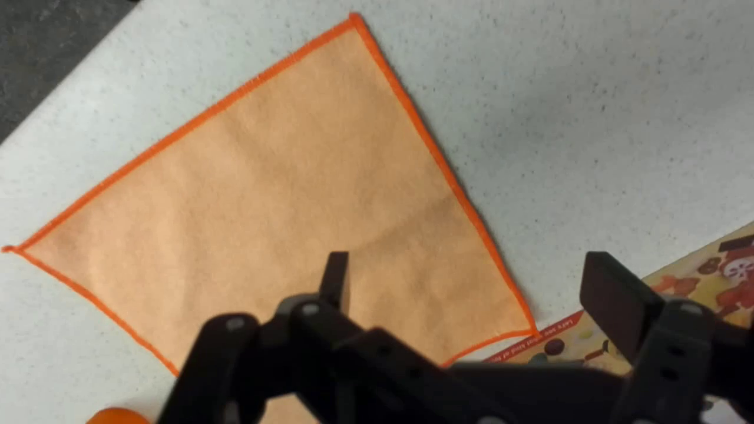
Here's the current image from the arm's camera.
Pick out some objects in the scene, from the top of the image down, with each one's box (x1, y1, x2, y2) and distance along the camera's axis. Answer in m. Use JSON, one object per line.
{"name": "orange cloth", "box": [6, 14, 536, 373], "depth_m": 0.295}
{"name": "colorful printed snack package", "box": [485, 223, 754, 424], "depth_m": 0.315}

